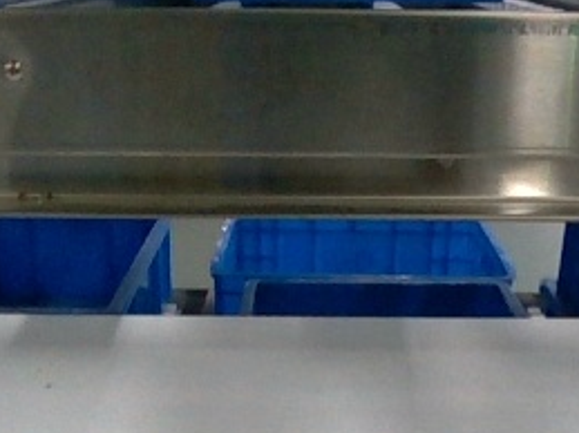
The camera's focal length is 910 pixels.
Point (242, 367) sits 456 millimetres from the camera.
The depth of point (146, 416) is 420 millimetres.
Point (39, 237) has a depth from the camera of 1311 millimetres.
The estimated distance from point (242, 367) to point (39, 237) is 919 millimetres.
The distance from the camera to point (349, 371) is 450 millimetres.
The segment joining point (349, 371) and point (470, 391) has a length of 61 millimetres.
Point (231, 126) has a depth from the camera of 434 millimetres.
